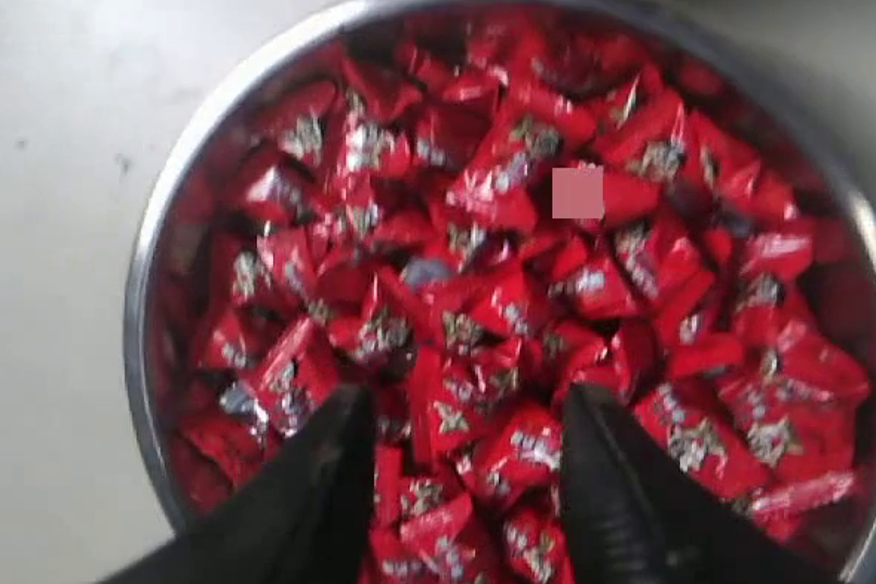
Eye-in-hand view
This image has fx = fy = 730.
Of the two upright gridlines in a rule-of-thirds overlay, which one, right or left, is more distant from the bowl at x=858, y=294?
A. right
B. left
B
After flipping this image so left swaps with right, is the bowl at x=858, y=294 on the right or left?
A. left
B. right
A
